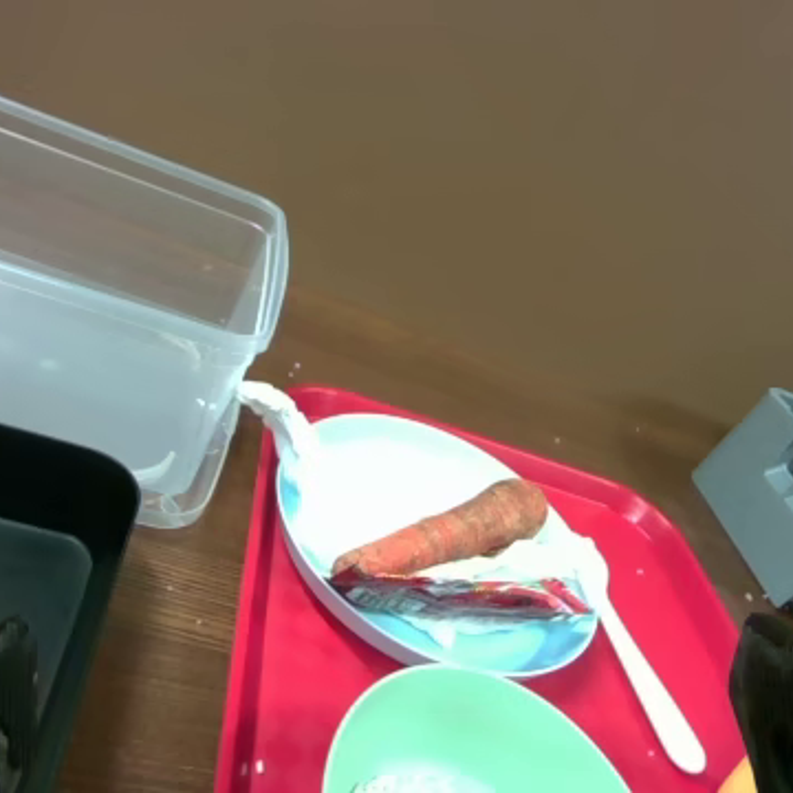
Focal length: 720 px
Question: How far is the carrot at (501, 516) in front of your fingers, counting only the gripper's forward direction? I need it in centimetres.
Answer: 23.9 cm

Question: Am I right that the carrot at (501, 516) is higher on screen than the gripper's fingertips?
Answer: yes

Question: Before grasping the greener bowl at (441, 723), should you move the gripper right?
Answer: yes

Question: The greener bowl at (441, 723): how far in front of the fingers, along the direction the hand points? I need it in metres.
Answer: 0.116 m

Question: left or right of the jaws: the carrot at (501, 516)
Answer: right

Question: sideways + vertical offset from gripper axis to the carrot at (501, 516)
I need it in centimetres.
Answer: right: 5.8 cm, down: 14.8 cm

